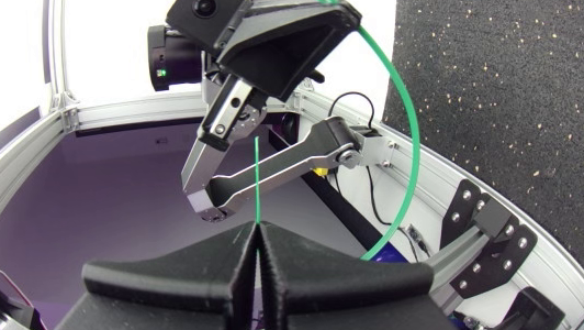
Prompt: What's the depth of the spot at pixel x=231, y=29 in this frame? A rough figure will do. Don't use digits.
Response: fourteen centimetres

Prompt: At what distance from the camera does the spot at pixel x=75, y=241 appear? A rough figure will do. Don't use digits.
Response: one hundred twenty centimetres

Prompt: whats closer to the camera the spot at pixel x=55, y=131 or the spot at pixel x=96, y=198
Response: the spot at pixel x=55, y=131

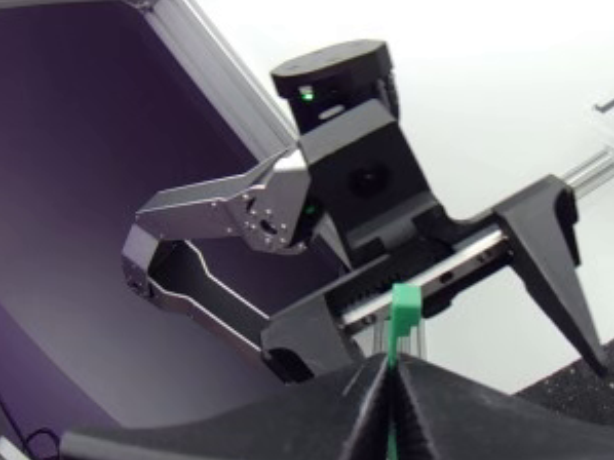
Prompt: What's the depth of the spot at pixel x=502, y=335 in this frame? A rough figure will do. Don't use digits.
Response: sixty centimetres

Prompt: At what distance from the camera does the spot at pixel x=559, y=403 appear? A rough figure will do. Don't use digits.
Response: forty-two centimetres

Prompt: whats closer to the camera the spot at pixel x=434, y=255 or the spot at pixel x=434, y=81
Response: the spot at pixel x=434, y=255

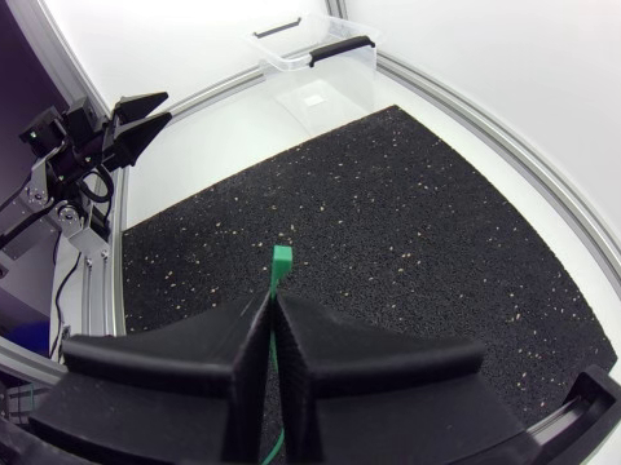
Prompt: What's the depth of the spot at pixel x=30, y=291 in this frame? A rough figure will do. Don't use digits.
Response: one hundred two centimetres

Prompt: At what distance from the camera does the spot at pixel x=357, y=79 appear? A rough figure will do. Don't use digits.
Response: forty-eight centimetres

Prompt: whats closer to the camera the spot at pixel x=335, y=235 or the spot at pixel x=462, y=306
Response: the spot at pixel x=462, y=306

